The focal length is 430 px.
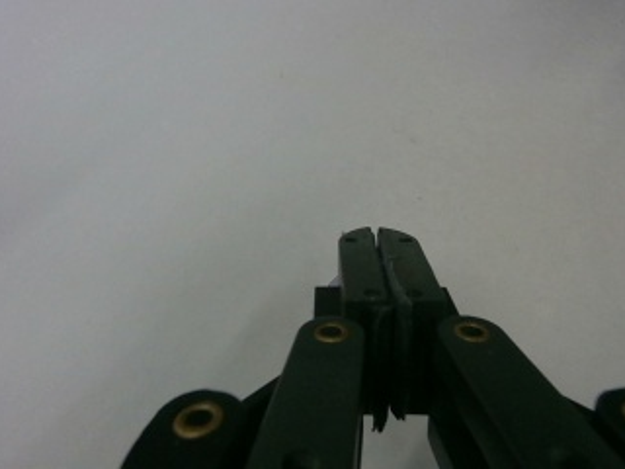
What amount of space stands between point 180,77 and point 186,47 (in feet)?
0.090

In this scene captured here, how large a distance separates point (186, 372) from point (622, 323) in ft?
0.454

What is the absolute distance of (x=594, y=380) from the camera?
0.390 feet

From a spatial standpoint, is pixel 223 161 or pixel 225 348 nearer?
pixel 225 348

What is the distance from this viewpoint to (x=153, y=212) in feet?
0.576

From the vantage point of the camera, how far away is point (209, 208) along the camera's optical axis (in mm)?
173

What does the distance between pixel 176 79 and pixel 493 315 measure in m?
0.192

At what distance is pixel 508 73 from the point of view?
7.92 inches

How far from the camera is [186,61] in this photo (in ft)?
0.771

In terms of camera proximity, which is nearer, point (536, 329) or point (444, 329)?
point (444, 329)

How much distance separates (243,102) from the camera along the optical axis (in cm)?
20.9

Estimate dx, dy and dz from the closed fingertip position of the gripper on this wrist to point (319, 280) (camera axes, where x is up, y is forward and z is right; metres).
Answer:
(-0.008, 0.036, -0.014)

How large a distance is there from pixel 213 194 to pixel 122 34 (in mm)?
150

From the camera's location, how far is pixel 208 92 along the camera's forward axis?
0.710 ft

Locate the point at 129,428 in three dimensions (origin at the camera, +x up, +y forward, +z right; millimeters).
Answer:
(-58, 128, -54)

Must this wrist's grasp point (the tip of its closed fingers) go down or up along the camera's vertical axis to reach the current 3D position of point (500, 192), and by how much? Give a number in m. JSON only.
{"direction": "up", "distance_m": 0.024}

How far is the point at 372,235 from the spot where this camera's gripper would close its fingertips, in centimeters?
0.8

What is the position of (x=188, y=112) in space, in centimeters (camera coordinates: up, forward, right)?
(5.9, 20.9, -6.0)

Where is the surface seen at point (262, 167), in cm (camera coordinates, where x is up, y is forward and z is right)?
(2.9, 18.3, -2.1)

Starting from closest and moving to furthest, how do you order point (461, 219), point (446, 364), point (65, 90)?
point (446, 364)
point (461, 219)
point (65, 90)

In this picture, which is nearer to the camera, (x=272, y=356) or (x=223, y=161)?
(x=272, y=356)

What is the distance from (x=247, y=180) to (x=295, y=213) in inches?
1.12

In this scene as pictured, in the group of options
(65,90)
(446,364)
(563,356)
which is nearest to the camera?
(446,364)

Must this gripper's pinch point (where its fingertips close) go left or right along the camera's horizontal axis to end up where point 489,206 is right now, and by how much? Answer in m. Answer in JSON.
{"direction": "right", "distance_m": 0.051}

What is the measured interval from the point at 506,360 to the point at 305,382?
0.100ft

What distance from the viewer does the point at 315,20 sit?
0.804 ft

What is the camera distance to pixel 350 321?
0.076 m
